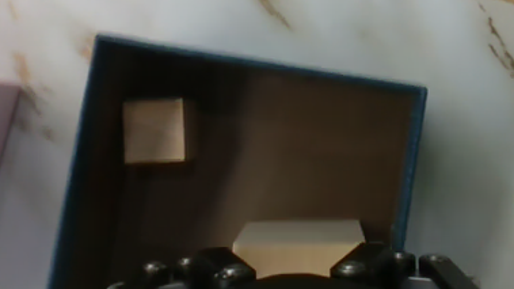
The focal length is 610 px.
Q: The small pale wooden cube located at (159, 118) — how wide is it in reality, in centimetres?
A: roughly 3.4 centimetres
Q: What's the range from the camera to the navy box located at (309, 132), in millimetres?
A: roughly 329 millimetres
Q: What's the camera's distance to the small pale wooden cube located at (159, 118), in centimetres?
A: roughly 30.4 centimetres
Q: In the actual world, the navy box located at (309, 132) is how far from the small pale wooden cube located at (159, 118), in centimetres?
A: roughly 7.9 centimetres
